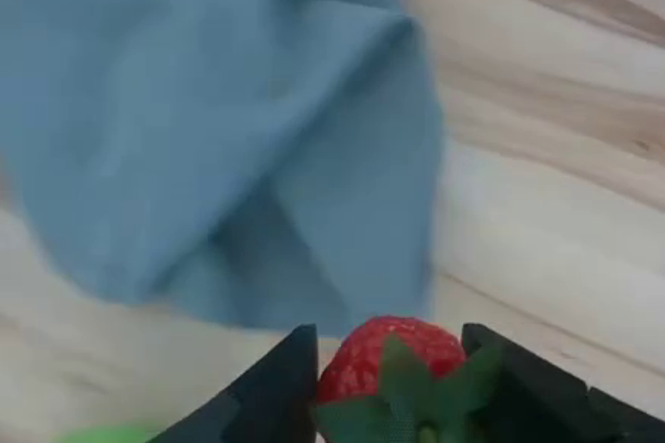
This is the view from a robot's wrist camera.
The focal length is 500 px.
the strawberry at 386,381 camera depth (centimeters): 8.5
the strawberry at 386,381 horizontal offset from tool tip (centimeters; use signs: + is right): -0.3
